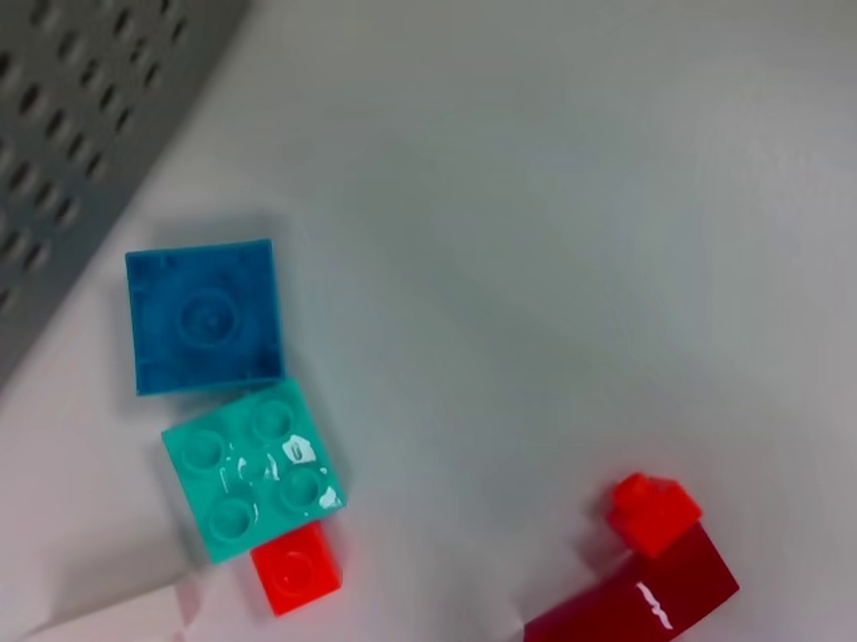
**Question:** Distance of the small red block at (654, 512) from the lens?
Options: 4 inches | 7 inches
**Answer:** 7 inches

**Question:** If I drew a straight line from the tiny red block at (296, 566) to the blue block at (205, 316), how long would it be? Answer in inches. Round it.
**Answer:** 2 inches

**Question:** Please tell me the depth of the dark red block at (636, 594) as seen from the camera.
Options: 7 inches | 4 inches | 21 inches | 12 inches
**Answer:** 7 inches

